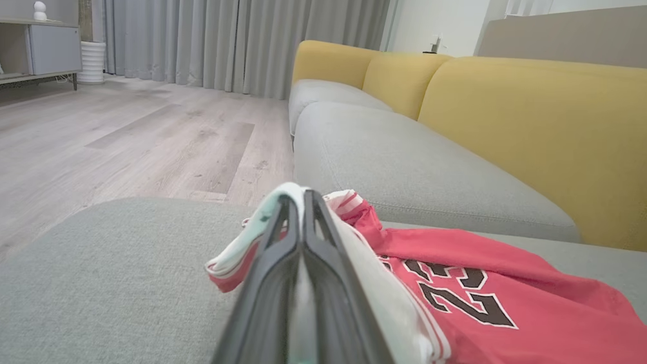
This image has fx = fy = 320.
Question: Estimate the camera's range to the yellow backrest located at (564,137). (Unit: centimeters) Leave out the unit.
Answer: 80.8

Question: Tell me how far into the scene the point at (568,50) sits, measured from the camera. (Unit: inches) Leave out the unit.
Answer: 47.1

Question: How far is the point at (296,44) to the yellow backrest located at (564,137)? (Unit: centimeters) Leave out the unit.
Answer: 305.3

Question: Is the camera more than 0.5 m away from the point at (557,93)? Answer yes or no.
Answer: yes

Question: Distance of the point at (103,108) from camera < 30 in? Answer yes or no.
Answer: no

